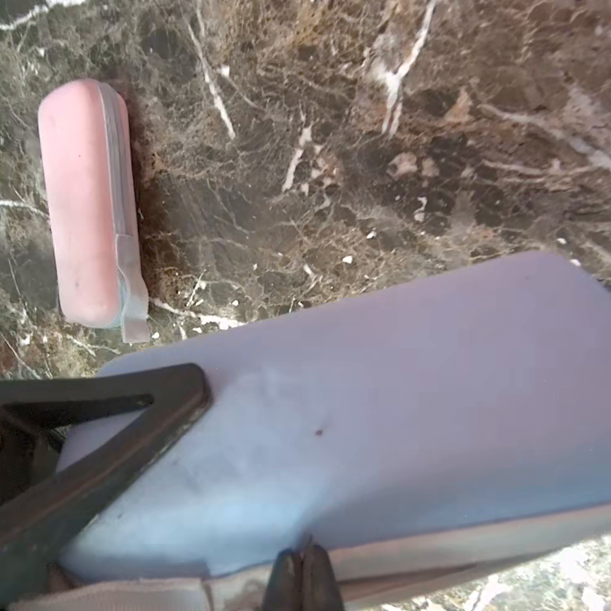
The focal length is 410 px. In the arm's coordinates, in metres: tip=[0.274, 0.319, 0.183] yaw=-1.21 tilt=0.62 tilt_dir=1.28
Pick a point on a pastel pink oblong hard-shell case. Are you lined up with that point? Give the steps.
Pastel pink oblong hard-shell case: at (83, 121)
Going straight down, the gripper lands at: (441, 399)
Offset right in the picture ≈ -0.252 m
Offset up in the picture ≈ 0.174 m
Picture right, in the arm's axes = (cos(yaw), sin(yaw)) = (cos(-1.21), sin(-1.21)) = (0.353, -0.936)
Picture up, in the arm's axes = (-sin(yaw), cos(yaw)) = (0.936, 0.353)
Move = offset right × picture right + offset up × picture up = -0.252 × (0.353, -0.936) + 0.174 × (0.936, 0.353) = (0.074, 0.297) m
Target = tip + move = (0.274, 0.319) + (0.074, 0.297) = (0.348, 0.616) m
Length of the move = √(0.074² + 0.297²) = 0.306 m
Lined up (within 0.02 m)? 0.306 ≥ 0.02, so no
